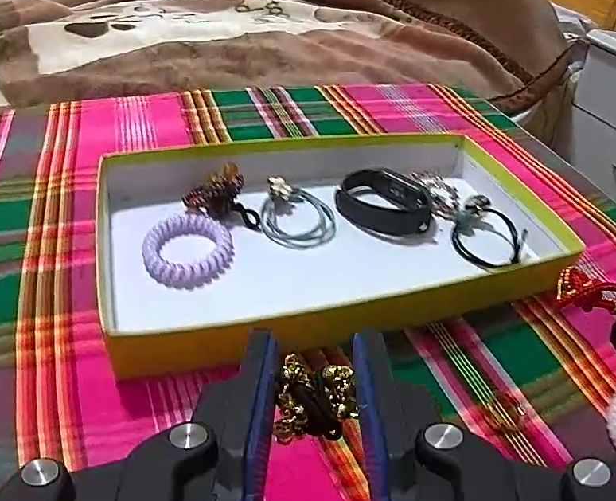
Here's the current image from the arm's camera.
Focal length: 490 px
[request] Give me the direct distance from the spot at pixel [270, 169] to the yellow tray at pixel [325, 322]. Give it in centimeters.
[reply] about 14.7 cm
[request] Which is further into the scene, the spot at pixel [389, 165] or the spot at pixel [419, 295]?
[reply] the spot at pixel [389, 165]
